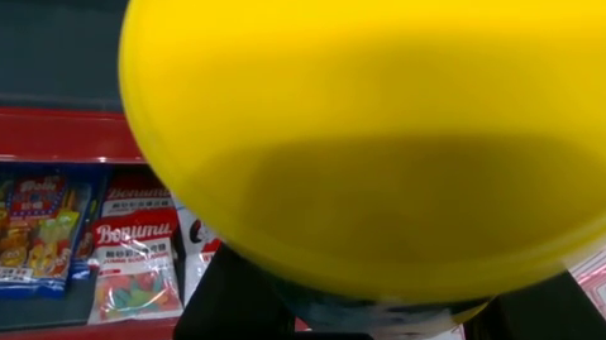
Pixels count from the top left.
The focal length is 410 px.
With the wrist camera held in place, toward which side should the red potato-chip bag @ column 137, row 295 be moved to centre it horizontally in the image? right
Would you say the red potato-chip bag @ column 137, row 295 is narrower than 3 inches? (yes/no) no
